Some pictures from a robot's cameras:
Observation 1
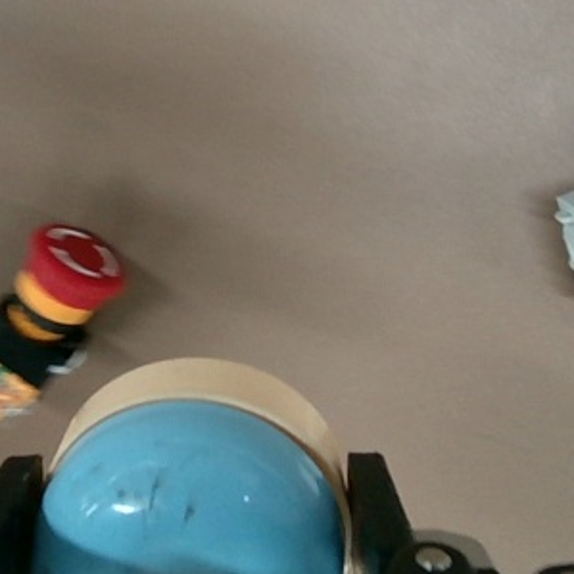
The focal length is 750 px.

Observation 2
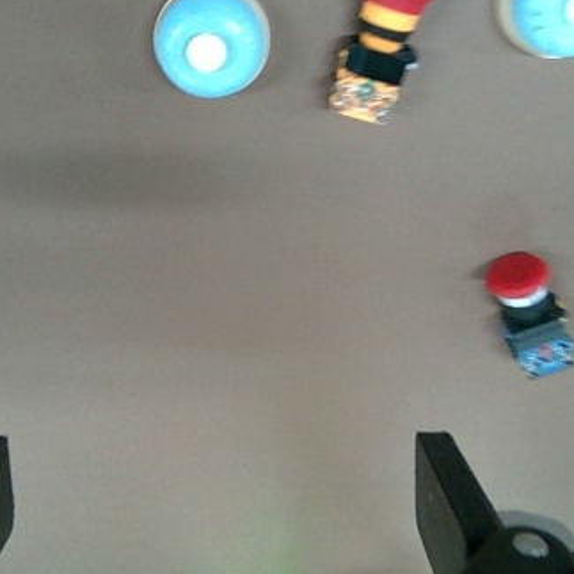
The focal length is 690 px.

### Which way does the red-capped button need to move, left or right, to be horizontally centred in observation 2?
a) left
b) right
a

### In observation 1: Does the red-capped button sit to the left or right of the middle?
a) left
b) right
a

